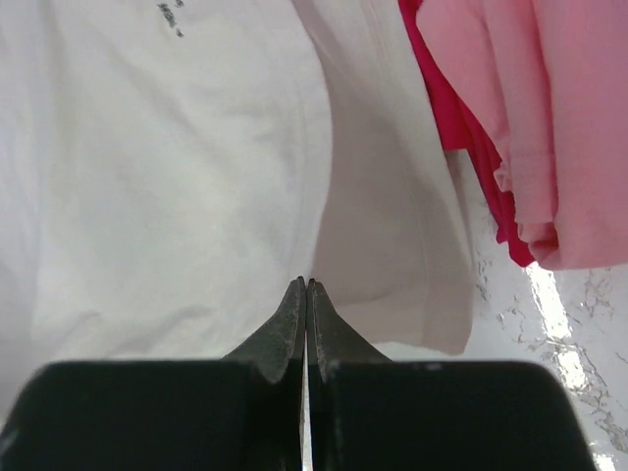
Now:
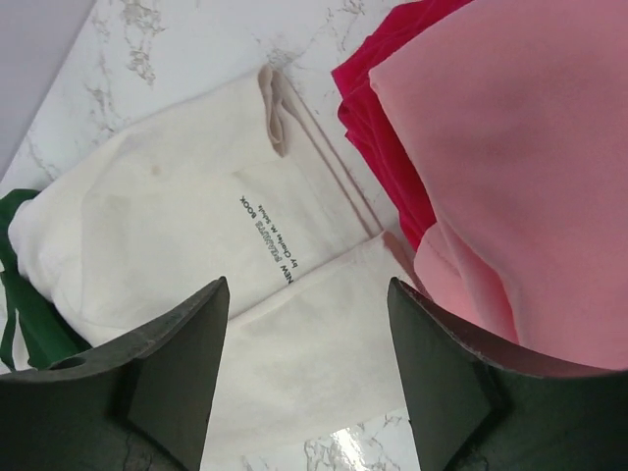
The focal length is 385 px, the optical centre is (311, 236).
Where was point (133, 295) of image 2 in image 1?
[44, 92]
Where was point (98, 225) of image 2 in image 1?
out of view
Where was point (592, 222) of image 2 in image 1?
out of view
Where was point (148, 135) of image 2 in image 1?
out of view
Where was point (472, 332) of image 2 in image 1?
on the gripper
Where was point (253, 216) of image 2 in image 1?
out of view
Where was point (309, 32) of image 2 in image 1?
out of view
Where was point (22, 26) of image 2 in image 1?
out of view
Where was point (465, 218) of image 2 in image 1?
out of view
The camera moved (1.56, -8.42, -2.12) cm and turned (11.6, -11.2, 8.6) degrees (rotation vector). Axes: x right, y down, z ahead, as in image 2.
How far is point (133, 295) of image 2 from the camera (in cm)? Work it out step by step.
Same point in image 1: (44, 92)
Lens distortion: small
Without the rotation = (44, 92) rotated by (-11.6, 11.2, -8.6) degrees = (141, 216)
Disparity in y = 216 - 295 = -79 px
Pixels from centre = 216 - 236 = -20 px
Depth = (focal length × move down - pixels from centre × move ahead) / disparity = (385 × (-8.42) - (-20) × (-2.12)) / (-79) = (-3241.7 - 42.4) / (-79) = -3284.1 / (-79) = 41.6 cm
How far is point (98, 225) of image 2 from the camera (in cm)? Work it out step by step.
Same point in image 1: out of view, so can't triangulate
Depth ≈ 41.5 cm
